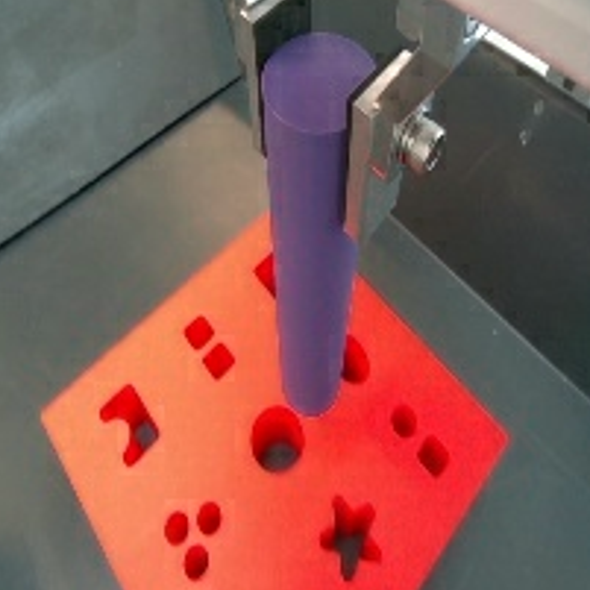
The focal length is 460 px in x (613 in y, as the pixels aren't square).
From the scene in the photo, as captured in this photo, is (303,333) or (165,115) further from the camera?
(165,115)

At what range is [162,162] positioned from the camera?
493mm

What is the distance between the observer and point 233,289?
1.192 feet

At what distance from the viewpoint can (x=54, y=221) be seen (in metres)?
0.454

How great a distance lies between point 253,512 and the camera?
29.1 cm

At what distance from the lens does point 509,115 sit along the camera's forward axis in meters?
0.338

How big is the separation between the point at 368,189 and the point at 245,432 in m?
0.217

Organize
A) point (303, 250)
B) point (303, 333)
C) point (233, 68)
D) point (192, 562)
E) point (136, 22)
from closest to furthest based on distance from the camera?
point (303, 250)
point (303, 333)
point (192, 562)
point (136, 22)
point (233, 68)

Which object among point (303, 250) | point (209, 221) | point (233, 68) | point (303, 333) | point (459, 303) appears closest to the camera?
point (303, 250)

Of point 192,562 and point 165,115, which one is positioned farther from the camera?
point 165,115

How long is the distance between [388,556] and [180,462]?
13.8 cm

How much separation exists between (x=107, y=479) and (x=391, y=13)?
351 mm

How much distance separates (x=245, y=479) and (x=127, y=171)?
0.995 ft

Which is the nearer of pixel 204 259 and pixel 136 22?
pixel 204 259

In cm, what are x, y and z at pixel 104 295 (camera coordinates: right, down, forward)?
(-17.4, 0.0, 41.8)

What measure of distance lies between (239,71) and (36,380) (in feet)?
1.132

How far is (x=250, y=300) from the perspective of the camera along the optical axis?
358 millimetres

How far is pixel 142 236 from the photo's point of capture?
448 millimetres

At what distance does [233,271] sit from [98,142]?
21.9 cm

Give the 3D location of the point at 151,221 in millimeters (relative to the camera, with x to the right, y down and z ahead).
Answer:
(-144, -55, 457)

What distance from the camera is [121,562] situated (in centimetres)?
27.7

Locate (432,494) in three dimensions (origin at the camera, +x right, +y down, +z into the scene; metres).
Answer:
(0.088, 0.096, 0.297)

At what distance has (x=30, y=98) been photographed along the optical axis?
17.55 inches
